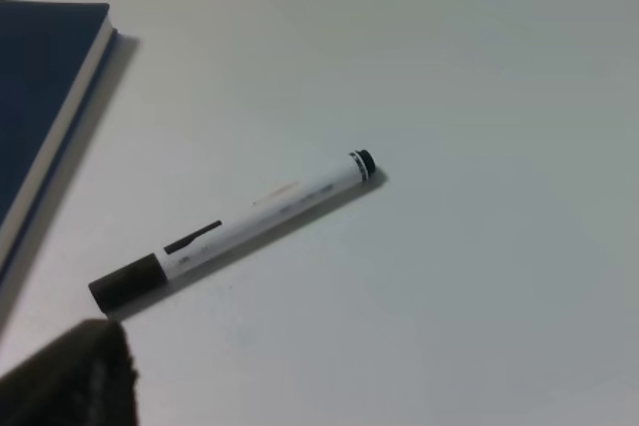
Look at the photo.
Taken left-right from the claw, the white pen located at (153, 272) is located 13 centimetres to the left.
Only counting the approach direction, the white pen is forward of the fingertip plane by 25 centimetres.
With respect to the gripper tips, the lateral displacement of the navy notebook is 22 centimetres to the left.
